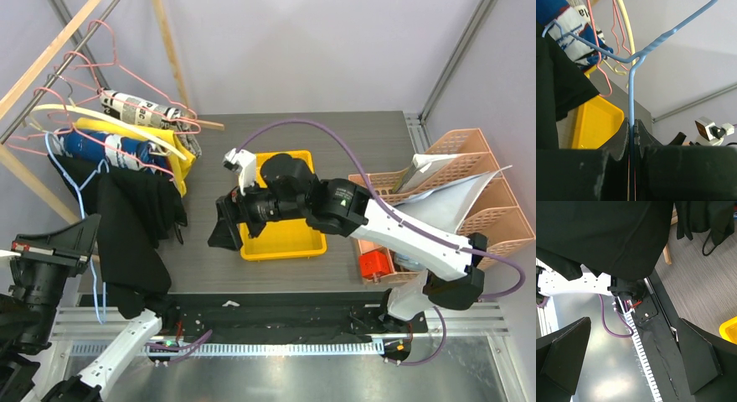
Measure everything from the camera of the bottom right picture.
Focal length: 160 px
The camera depth at the point at <695, 338> is 10.3 cm.
The trousers at <597, 229> and the point at <567, 256> sit about 6.5 cm from each other.
Behind the trousers at <597, 229>, at a greater camera distance, sits the point at <608, 337>, by 32.7 cm.
Along the camera's viewing axis, the point at <716, 369> is 7.7 cm out.
The point at <562, 320> lies at roughly 72.3 cm from the camera.
The distance from the camera to the point at <601, 256> is 29.3 cm.
